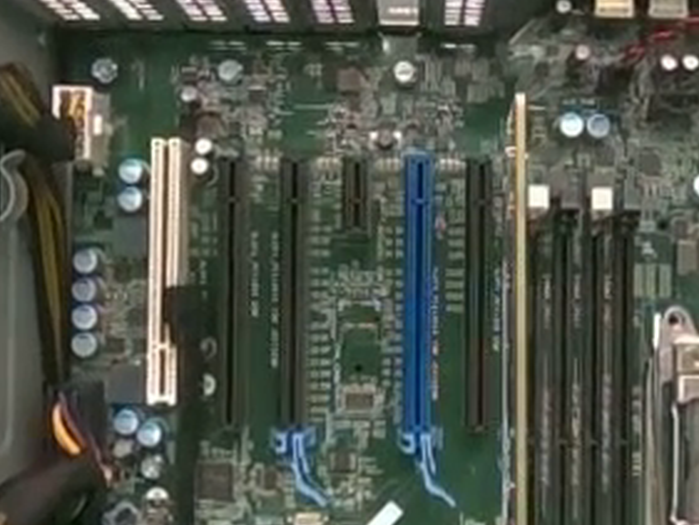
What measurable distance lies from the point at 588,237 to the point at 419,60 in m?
0.08

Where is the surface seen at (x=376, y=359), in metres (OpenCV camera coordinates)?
(0.010, 0.033, 0.330)

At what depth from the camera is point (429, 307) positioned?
32.5 centimetres

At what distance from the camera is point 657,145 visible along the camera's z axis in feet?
1.06

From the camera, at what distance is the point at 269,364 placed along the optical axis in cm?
33.2

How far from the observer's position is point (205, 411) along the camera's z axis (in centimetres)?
33.3

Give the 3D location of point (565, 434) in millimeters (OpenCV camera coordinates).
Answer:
(72, 57, 321)

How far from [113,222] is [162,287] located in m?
0.04

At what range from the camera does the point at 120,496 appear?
0.34 m

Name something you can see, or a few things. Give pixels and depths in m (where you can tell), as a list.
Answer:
- ram [526,362]
- motherboard [344,371]: 0.330 m

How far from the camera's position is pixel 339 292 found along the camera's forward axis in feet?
1.09

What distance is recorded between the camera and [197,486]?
1.091ft

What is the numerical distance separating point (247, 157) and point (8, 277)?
8.3 cm

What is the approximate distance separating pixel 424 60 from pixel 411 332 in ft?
0.30

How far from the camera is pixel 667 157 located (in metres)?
0.32
